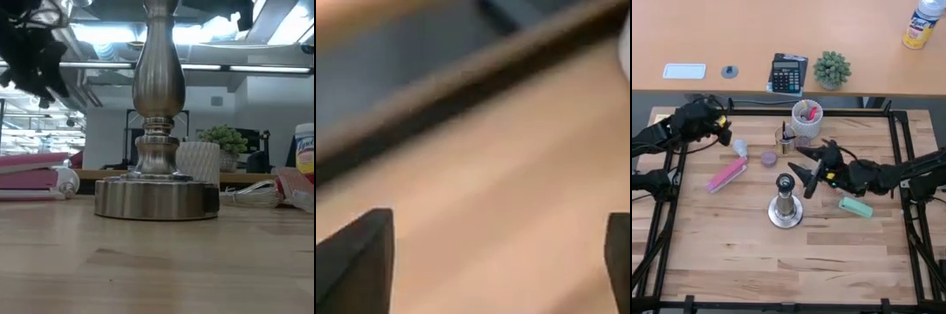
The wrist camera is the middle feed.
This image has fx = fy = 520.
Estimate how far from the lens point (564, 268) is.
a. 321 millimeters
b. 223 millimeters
a.
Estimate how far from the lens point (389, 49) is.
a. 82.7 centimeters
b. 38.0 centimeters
b.
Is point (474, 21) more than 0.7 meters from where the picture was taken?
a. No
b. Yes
a.
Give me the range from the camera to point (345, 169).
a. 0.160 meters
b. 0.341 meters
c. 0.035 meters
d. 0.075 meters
b.
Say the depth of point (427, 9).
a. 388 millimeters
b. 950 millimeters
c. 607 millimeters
a.
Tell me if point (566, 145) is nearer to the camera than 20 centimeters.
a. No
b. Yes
a.
